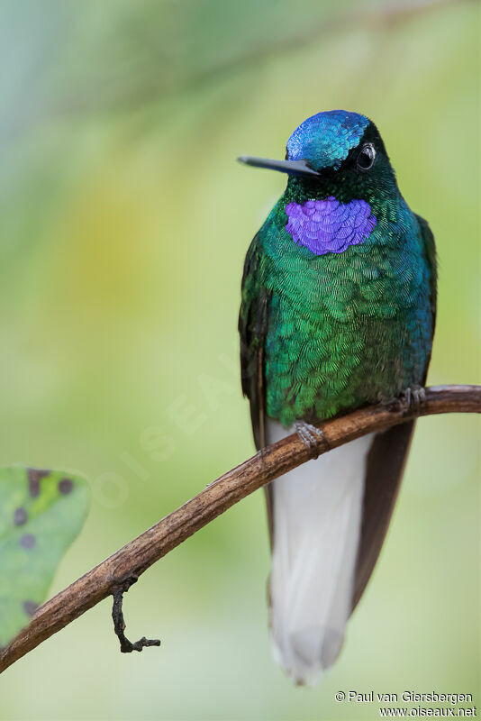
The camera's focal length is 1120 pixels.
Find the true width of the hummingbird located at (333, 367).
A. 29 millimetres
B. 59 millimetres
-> A.
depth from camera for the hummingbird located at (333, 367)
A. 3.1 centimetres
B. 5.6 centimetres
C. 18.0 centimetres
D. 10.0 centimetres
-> C.
